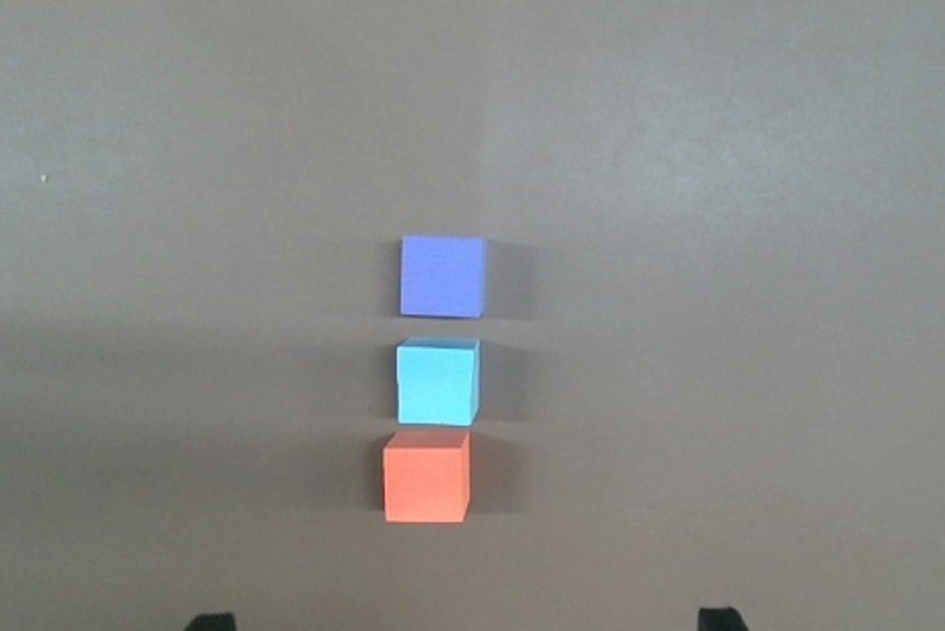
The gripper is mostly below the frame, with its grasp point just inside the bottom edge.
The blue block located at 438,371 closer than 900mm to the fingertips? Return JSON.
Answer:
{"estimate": true}
